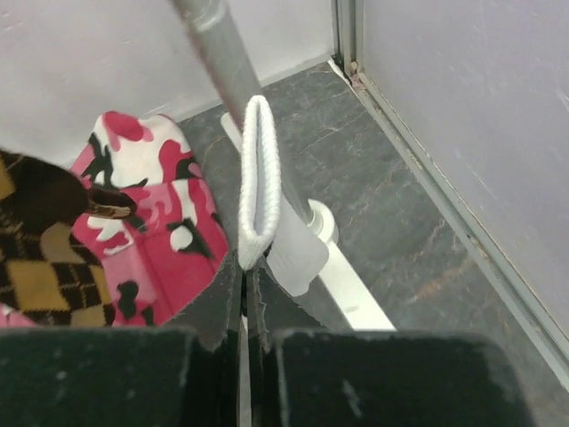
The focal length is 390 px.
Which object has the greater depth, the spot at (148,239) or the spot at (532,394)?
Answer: the spot at (148,239)
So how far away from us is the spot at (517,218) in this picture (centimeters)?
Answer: roughly 34.9 cm
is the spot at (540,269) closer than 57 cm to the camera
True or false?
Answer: true
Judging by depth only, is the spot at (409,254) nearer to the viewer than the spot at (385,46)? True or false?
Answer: true
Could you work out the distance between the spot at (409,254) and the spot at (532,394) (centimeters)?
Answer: roughly 13.5 cm
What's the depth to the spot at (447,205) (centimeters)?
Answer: roughly 41.6 cm
